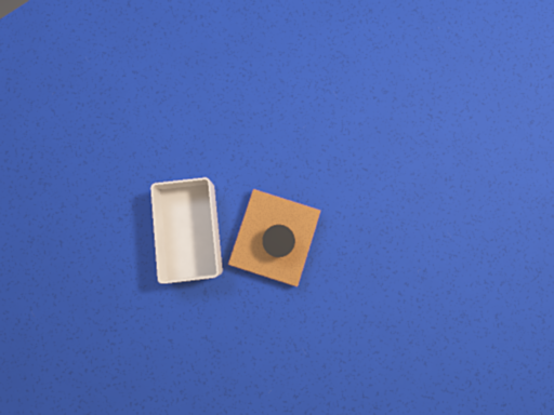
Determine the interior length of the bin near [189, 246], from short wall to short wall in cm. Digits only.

13

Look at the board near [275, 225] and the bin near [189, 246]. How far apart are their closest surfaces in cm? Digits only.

1

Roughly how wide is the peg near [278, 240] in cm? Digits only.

4

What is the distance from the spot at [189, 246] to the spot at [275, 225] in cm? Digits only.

13

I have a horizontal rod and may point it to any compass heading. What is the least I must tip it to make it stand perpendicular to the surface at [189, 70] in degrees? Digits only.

90

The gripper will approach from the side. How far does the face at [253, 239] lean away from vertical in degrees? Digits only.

90

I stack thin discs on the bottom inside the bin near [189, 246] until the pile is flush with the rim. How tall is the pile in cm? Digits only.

3

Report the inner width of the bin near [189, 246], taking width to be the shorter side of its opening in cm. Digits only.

7

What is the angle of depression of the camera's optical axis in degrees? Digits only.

83

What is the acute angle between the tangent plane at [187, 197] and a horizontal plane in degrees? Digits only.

0

